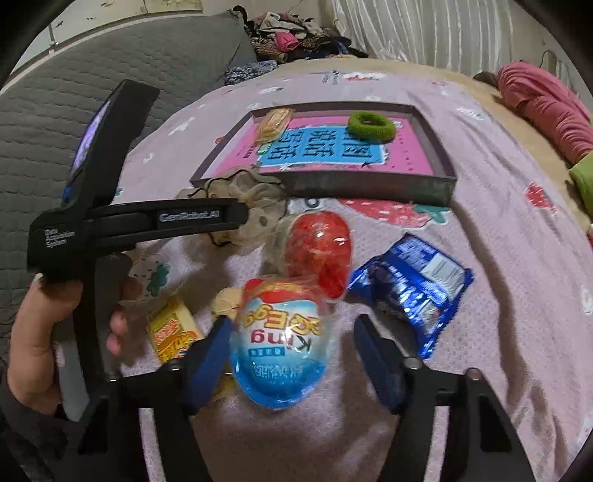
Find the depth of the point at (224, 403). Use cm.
11.6cm
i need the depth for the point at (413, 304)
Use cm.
11.3cm
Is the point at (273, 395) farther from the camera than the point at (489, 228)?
No
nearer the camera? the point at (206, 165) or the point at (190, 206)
The point at (190, 206)
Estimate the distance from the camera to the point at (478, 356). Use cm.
10.1cm
